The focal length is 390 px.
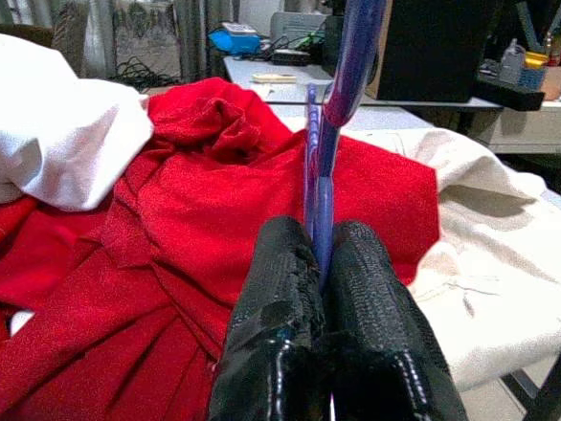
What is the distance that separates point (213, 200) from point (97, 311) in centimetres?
9.2

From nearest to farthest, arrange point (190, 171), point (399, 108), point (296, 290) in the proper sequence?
point (296, 290), point (190, 171), point (399, 108)

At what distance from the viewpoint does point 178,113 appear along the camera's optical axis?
0.344m

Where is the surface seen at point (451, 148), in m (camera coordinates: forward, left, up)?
(0.386, -0.171, 0.062)

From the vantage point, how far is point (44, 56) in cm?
28.9

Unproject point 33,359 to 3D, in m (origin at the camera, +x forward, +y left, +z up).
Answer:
(0.215, 0.135, -0.081)

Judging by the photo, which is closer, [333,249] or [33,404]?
[333,249]

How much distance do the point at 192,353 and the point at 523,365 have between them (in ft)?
0.698

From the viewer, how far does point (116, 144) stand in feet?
0.920

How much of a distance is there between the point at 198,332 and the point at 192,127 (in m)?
0.178

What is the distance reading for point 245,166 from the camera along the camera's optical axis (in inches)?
12.18

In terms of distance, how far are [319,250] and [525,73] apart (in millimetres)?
1243

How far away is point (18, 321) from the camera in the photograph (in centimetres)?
24.1

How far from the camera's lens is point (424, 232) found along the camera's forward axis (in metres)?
0.277

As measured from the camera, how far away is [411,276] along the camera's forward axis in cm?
27.9

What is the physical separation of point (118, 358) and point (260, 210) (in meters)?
0.115

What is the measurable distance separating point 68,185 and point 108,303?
0.296ft

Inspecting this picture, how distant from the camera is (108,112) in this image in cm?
28.0

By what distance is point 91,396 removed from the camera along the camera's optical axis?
214mm

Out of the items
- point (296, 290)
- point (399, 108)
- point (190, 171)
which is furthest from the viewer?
point (399, 108)

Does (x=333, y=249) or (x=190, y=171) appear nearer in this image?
(x=333, y=249)

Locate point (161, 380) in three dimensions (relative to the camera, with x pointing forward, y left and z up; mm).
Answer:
(218, 67, -95)

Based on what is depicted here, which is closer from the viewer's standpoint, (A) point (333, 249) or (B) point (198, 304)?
(A) point (333, 249)
